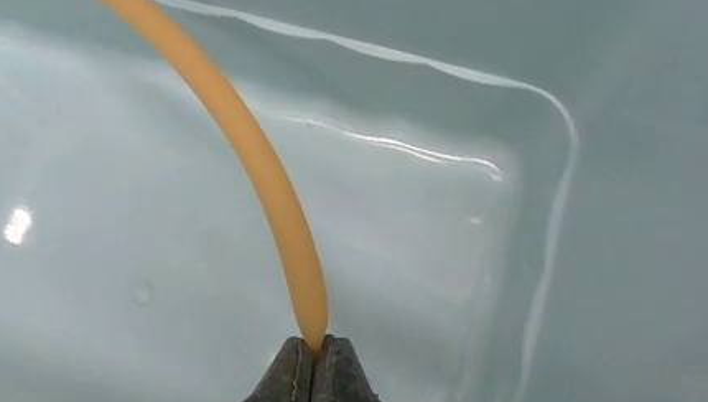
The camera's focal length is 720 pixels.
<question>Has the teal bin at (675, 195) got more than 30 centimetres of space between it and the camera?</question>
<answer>no</answer>
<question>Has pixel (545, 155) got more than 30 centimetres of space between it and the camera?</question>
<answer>no</answer>
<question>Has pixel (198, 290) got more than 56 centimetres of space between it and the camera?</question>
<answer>no</answer>
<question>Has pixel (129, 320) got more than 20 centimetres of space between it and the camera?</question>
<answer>yes</answer>
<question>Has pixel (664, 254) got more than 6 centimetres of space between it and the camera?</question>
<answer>yes</answer>
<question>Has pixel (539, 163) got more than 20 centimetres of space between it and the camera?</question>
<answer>yes</answer>
